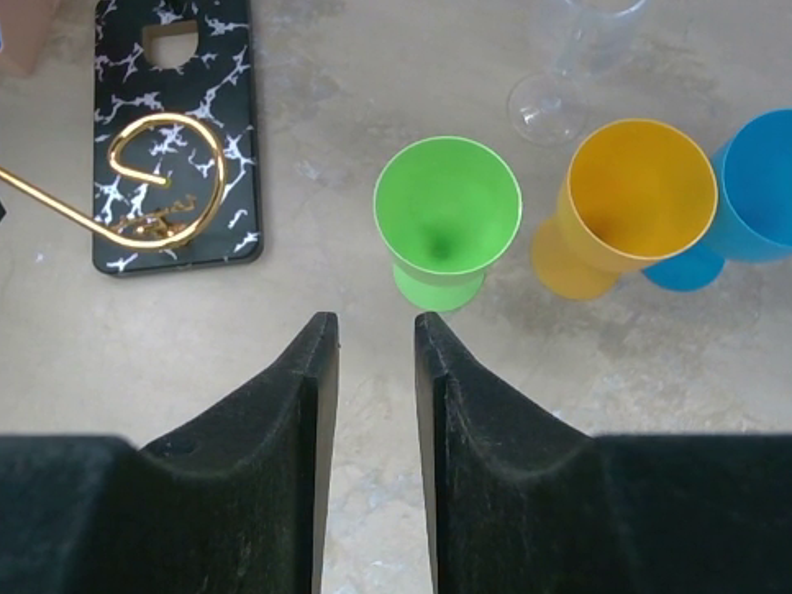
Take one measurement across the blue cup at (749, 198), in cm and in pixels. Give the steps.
Real span ≈ 7.4 cm
Endpoints: (729, 139), (770, 259)
Span in the image = √((770 − 729)² + (259 − 139)²) = 127 px
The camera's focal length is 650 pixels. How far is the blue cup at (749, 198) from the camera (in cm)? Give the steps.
Distance = focal length × real span / span in the image = 650 × 7.4 / 127 = 37.9 cm
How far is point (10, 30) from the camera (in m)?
0.556
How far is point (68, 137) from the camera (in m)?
0.574
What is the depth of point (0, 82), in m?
0.591
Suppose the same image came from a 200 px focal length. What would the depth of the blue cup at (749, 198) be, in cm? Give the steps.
Distance = focal length × real span / span in the image = 200 × 7.4 / 127 = 11.7 cm
